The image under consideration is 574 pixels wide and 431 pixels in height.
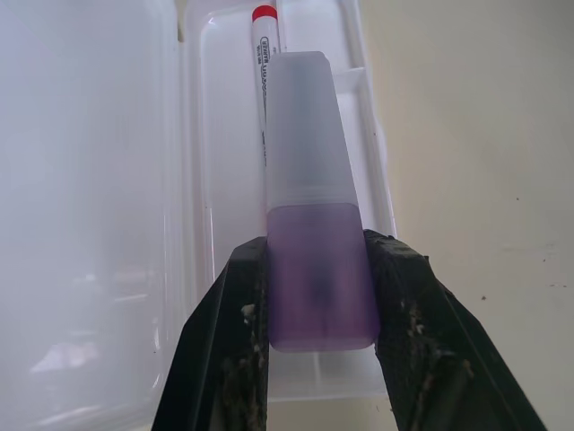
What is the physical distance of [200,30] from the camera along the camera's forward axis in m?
0.182

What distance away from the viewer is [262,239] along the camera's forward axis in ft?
0.321

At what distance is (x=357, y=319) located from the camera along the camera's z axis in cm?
8.1

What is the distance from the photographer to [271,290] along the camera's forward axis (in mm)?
86

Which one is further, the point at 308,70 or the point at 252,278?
the point at 308,70

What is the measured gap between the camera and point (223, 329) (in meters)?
0.064

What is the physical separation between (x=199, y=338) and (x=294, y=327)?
0.082ft

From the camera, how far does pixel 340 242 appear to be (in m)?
0.090

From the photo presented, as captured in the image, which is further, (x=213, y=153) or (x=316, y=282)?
(x=213, y=153)

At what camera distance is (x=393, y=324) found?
74 millimetres

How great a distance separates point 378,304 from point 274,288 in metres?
0.025

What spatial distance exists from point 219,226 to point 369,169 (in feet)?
0.249

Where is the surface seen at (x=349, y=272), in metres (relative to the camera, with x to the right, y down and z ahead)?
(0.015, 0.013, 0.086)

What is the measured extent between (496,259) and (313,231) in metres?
0.102

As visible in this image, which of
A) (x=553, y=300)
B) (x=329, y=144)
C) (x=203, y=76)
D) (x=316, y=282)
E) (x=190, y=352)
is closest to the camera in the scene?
(x=190, y=352)

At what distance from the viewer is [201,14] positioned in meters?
0.183

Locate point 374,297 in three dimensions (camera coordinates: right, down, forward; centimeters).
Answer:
(2.1, 1.9, 8.4)

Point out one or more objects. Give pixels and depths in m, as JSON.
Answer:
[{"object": "red marker", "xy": [264, 62], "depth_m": 0.160}, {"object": "lilac marker", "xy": [317, 224], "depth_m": 0.093}]
